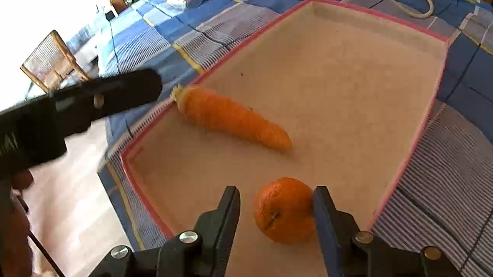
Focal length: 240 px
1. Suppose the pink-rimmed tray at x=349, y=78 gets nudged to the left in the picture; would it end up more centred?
yes
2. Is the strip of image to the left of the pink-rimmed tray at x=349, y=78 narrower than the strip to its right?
no
